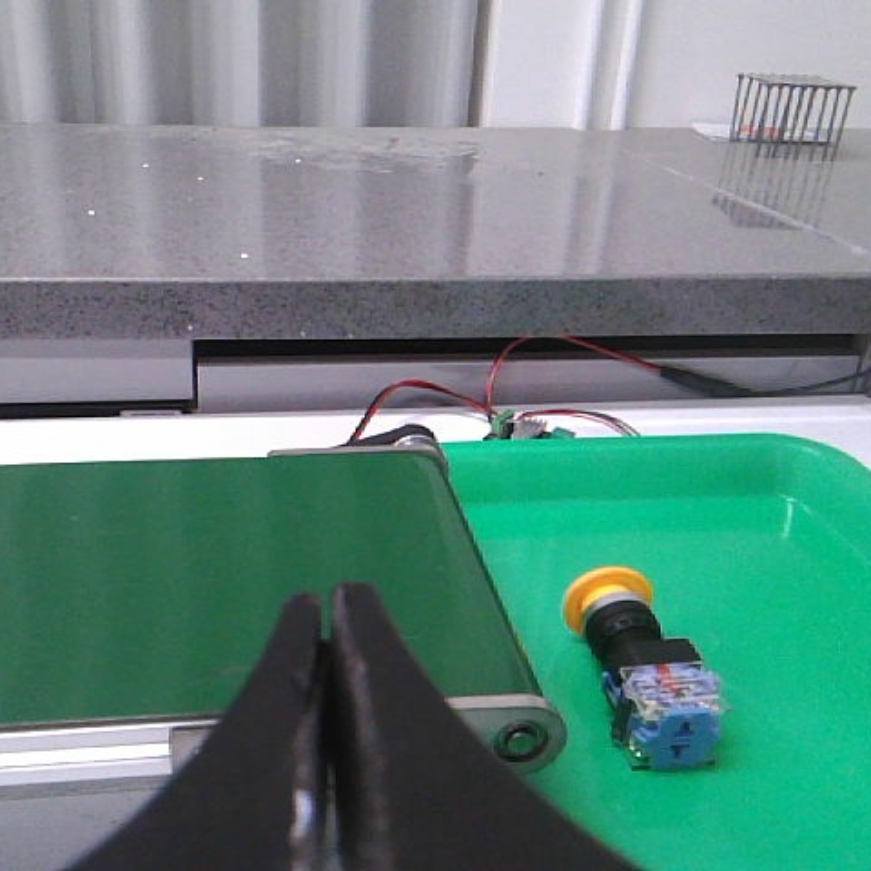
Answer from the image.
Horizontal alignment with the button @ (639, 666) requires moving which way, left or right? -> right
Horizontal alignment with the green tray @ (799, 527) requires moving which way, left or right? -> right
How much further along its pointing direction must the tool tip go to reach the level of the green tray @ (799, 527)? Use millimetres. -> 324
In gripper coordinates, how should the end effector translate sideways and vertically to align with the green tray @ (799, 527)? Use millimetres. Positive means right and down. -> [244, 149]
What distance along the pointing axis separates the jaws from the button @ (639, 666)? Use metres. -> 0.181
